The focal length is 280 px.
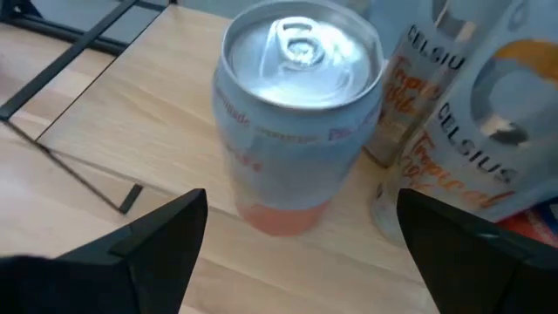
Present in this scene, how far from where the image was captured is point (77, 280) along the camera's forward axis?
46mm

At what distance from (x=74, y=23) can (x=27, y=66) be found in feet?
0.360

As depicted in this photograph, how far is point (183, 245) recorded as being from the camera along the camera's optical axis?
0.277ft

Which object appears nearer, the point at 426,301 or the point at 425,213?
the point at 425,213

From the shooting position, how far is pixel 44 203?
1.109ft

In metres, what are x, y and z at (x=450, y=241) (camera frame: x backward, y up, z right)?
(-0.080, -0.024, 0.049)

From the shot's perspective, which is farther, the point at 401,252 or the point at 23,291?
the point at 401,252

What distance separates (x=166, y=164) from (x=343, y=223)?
13.3cm

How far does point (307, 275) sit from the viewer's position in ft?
1.011

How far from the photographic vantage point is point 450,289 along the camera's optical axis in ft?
0.264

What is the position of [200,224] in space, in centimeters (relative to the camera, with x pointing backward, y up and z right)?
(-9.7, -2.3, -2.7)

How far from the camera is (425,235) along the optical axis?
9.0 centimetres

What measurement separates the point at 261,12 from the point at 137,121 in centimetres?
15.0

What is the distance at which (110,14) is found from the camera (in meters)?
0.242

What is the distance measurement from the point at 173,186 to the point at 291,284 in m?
0.179

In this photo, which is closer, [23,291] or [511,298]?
[23,291]

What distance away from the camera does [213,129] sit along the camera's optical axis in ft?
0.737

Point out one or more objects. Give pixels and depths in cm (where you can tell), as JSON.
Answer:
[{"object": "shelf", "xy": [132, 114], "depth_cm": 23.0}, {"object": "pale can", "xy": [298, 114]}]
